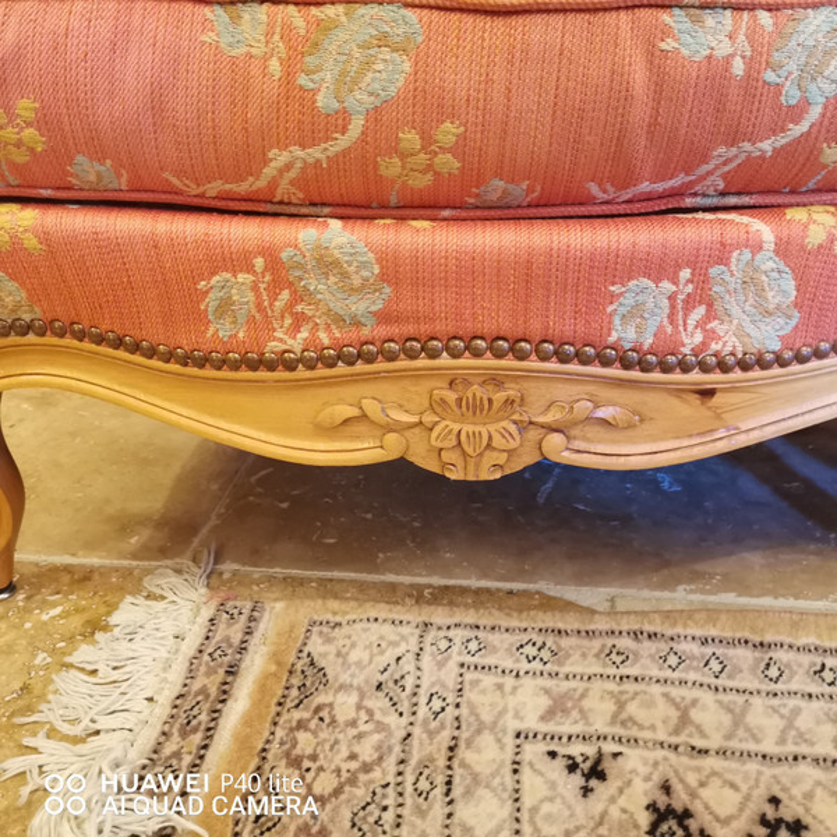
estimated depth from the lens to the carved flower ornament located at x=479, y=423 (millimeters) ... 624
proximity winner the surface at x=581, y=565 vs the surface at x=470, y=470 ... surface at x=470, y=470
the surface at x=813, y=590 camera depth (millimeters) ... 731
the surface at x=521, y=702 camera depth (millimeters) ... 644
